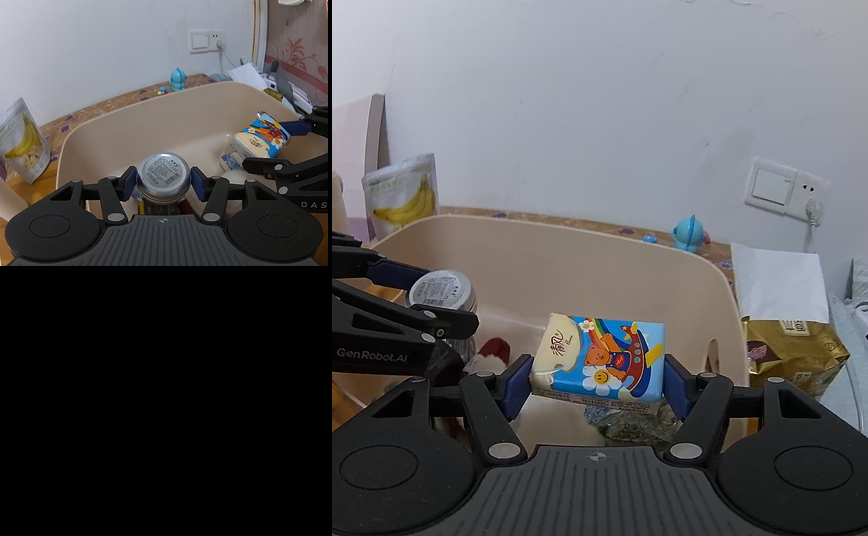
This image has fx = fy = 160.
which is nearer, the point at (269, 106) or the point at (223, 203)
point at (223, 203)
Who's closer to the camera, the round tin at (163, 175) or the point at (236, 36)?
round tin at (163, 175)
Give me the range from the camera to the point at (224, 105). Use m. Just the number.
0.272
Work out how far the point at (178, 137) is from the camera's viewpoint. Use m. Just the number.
0.273
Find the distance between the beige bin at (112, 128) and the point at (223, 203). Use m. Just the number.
0.177
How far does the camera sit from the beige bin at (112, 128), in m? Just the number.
0.212
